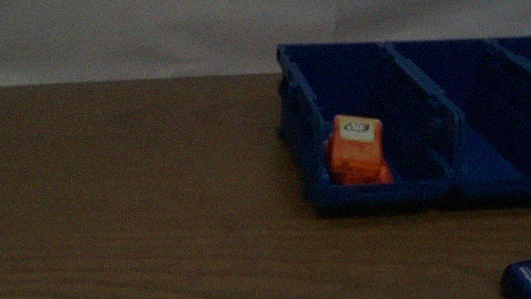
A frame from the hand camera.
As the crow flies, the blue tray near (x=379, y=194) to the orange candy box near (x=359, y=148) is 0.039 m.
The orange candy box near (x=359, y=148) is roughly 0.040 m across.
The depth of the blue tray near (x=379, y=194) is 0.371 m.
